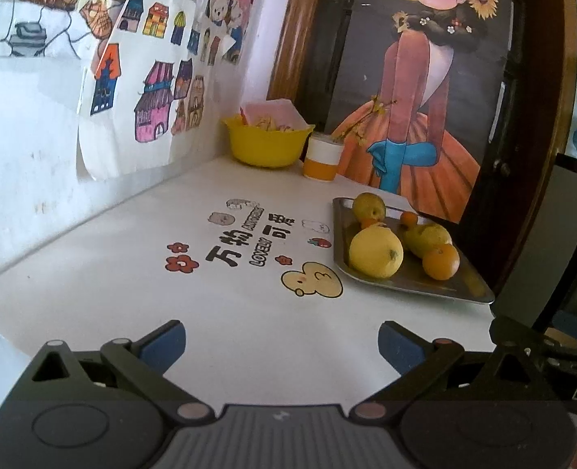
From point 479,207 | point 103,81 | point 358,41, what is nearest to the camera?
point 103,81

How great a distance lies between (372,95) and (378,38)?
21.0cm

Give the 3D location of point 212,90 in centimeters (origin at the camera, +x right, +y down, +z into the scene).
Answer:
(-15.0, -29.0, 54.3)

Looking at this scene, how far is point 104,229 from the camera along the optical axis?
0.274 m

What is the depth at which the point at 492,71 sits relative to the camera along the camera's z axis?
788 millimetres

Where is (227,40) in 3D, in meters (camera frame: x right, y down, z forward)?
(-0.116, -0.385, 0.497)

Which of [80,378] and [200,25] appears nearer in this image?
[80,378]

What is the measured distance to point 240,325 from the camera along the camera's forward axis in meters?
0.207

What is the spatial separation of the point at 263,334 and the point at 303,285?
8.3 cm

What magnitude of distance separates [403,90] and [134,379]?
1.057 meters

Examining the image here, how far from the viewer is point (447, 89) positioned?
33.41 inches

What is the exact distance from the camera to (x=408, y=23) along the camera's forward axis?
2.557 ft

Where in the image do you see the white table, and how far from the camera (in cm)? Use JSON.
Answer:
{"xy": [117, 261], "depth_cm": 23.5}

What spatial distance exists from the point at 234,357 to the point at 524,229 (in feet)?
3.316

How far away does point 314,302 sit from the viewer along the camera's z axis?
0.254 metres

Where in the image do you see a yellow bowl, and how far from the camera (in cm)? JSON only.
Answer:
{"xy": [265, 145], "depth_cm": 61.6}

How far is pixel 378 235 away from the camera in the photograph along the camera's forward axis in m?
0.289

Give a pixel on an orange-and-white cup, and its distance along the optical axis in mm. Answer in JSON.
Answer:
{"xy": [322, 159], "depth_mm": 651}

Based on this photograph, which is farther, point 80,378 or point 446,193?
point 446,193

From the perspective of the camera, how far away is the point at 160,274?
0.236 meters
